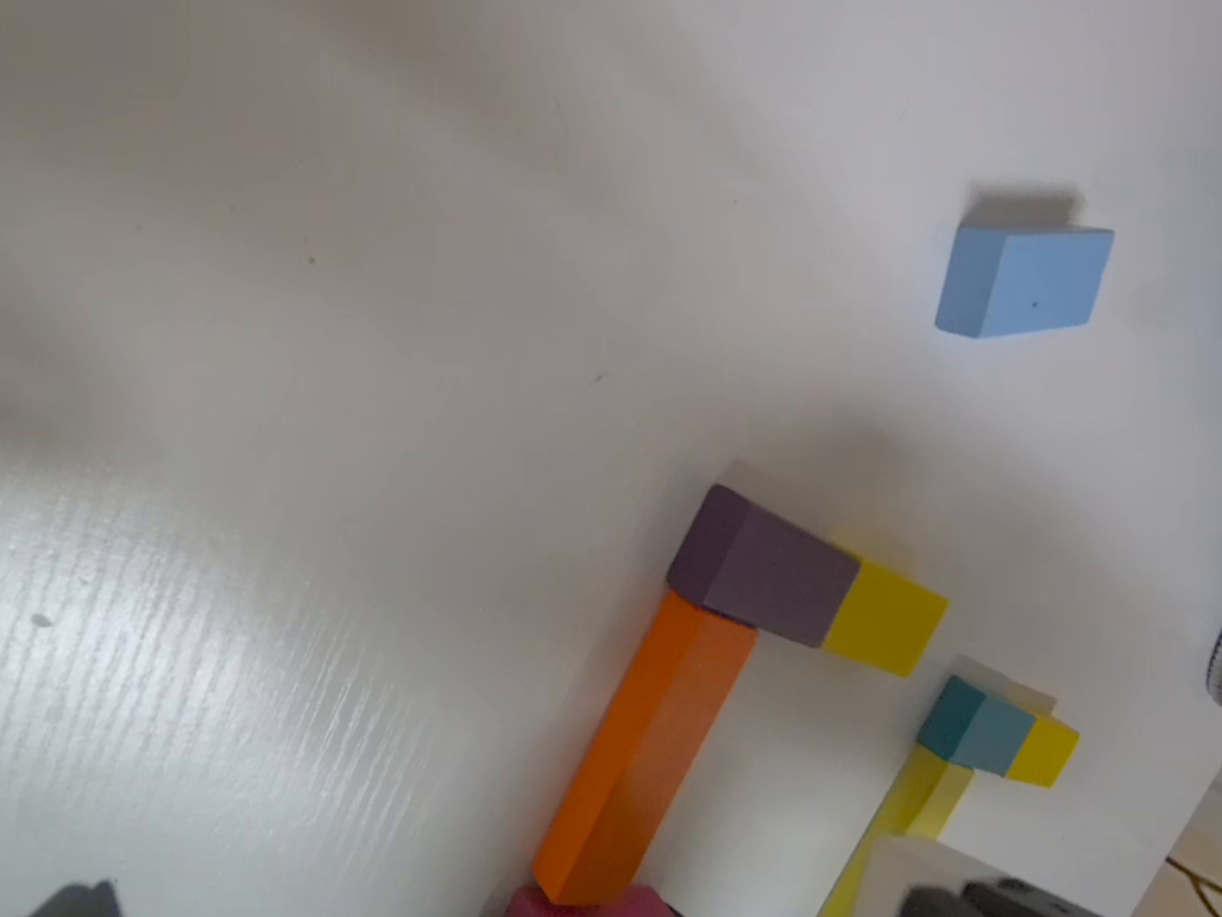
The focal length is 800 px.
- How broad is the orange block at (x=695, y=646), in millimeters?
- 29 millimeters
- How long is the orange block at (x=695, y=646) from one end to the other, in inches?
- 3.5 inches
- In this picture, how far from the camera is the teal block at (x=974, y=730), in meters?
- 0.322 meters
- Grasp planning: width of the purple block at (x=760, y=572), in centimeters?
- 2.9 centimeters
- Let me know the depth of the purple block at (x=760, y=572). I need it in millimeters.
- 218 millimeters
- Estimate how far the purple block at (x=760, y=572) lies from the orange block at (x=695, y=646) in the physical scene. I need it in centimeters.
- 2.6 centimeters
